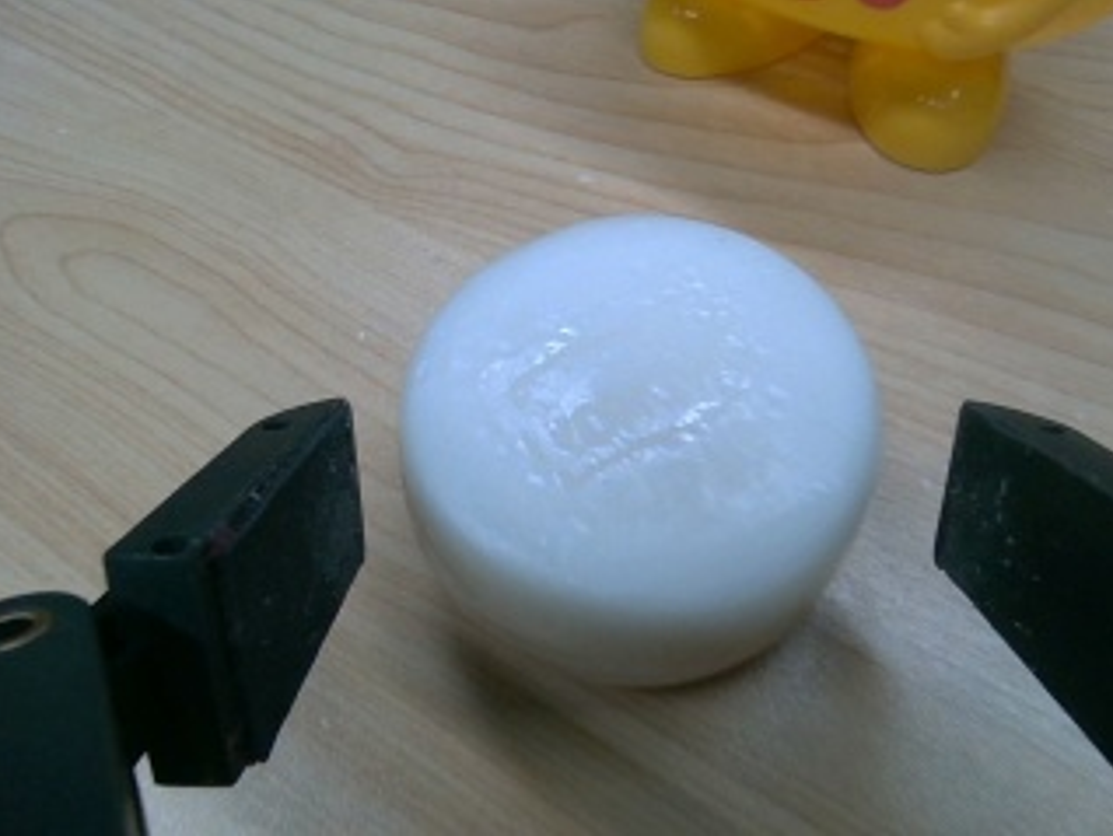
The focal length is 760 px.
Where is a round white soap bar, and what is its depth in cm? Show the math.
Pixel: (642, 424)
Endpoints: (404, 451), (876, 451)
Apparent span = 876 - 404 = 472 px
True span ≈ 5.9 cm
Distance = focal length × true span / apparent span = 760 × 5.9 / 472 = 9.5 cm
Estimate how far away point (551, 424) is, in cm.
9.6
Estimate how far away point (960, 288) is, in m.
0.149
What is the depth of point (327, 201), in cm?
16.9
